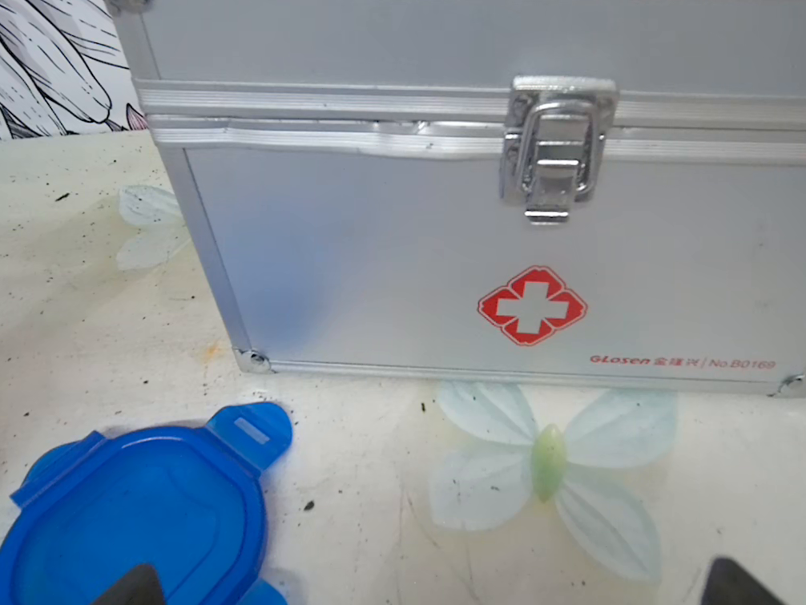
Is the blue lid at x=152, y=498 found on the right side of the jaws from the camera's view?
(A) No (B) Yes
(A) No
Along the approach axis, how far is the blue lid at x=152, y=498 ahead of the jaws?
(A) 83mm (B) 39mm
(A) 83mm
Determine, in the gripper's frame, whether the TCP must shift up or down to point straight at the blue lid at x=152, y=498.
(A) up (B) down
(B) down
